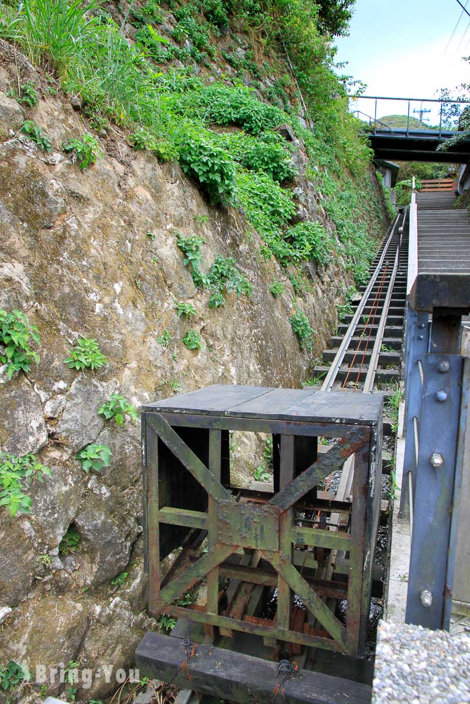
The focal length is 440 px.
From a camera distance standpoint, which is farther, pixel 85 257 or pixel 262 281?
pixel 262 281

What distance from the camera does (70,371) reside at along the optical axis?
10.5 ft

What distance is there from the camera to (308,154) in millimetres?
12727

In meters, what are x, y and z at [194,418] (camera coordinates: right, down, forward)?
(-0.25, 0.40, 2.65)

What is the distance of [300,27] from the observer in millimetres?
14062

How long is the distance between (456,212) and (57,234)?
17121mm

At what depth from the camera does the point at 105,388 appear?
3430mm

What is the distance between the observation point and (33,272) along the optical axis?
3.14 metres

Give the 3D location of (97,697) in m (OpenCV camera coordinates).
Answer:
(-0.89, 2.25, 2.84)

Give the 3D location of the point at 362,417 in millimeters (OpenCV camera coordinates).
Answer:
(698, 359, 2402)

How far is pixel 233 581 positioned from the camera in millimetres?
3369

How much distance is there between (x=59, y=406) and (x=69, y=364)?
31 centimetres

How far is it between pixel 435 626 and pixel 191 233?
439 cm

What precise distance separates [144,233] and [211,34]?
988 cm

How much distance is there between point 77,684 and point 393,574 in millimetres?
2122

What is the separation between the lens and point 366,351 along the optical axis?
26.9 feet

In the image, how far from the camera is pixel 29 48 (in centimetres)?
354

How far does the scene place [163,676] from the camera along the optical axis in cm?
264

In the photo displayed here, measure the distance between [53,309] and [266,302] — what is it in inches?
154

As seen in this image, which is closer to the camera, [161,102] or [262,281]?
[161,102]

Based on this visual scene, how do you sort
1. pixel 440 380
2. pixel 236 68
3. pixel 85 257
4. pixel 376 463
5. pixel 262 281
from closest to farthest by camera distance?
pixel 440 380, pixel 376 463, pixel 85 257, pixel 262 281, pixel 236 68

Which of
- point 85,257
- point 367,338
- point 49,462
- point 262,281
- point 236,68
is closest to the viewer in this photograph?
point 49,462

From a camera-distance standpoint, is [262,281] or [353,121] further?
[353,121]
